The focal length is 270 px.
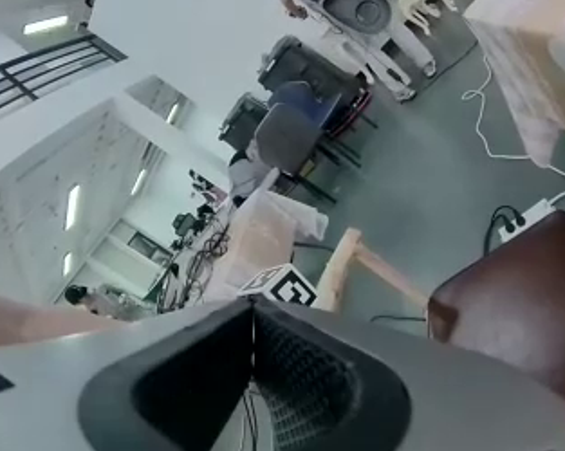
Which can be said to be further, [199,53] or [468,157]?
[199,53]

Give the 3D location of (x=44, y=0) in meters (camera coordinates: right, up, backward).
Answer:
(-3.732, 3.327, -2.366)

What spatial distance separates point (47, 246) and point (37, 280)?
0.773m

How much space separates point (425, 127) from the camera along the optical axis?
1.547 meters

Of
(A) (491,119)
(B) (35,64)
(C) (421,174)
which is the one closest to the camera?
(A) (491,119)

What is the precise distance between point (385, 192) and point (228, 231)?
959mm

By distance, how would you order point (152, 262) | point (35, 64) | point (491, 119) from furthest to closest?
point (152, 262) > point (35, 64) > point (491, 119)

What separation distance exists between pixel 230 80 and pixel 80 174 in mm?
2735

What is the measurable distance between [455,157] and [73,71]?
13.356ft

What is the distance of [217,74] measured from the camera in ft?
9.867

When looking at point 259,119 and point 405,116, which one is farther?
point 259,119

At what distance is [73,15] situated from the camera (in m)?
3.085

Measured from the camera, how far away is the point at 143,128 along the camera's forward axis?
9.191 ft

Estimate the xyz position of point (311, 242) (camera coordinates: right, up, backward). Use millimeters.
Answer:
(168, -103, -1616)

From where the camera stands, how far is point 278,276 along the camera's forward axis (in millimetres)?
365

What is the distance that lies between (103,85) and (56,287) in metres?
4.184

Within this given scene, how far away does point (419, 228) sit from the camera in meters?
1.243

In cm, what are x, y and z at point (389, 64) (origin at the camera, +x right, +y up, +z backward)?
(83.4, 117.4, -175.6)

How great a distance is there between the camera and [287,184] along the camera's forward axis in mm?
2373

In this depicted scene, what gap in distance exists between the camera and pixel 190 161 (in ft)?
9.929

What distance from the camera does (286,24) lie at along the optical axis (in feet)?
8.129

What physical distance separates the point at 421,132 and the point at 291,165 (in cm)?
87.3

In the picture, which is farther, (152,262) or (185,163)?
(152,262)
